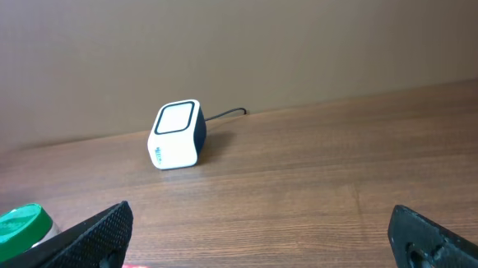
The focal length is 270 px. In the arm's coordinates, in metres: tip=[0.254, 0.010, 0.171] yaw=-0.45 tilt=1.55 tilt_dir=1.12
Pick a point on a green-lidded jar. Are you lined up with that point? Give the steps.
Green-lidded jar: at (28, 227)
Going straight down, the gripper lands: below the picture
Gap right in the picture ≈ -0.281 m
Gap up in the picture ≈ 0.136 m
Picture right, in the arm's axes = (cos(yaw), sin(yaw)) = (cos(-0.45), sin(-0.45)) = (0.900, -0.435)
Picture up, in the arm's axes = (-sin(yaw), cos(yaw)) = (0.435, 0.900)
Move = gap right × picture right + gap up × picture up = -0.281 × (0.900, -0.435) + 0.136 × (0.435, 0.900) = (-0.194, 0.245) m
Goal = tip + move = (0.254, 0.010) + (-0.194, 0.245) = (0.060, 0.255) m
Distance to move = √((-0.194)² + 0.245²) = 0.313 m
Lined up (within 0.02 m)? 0.313 ≥ 0.02, so no
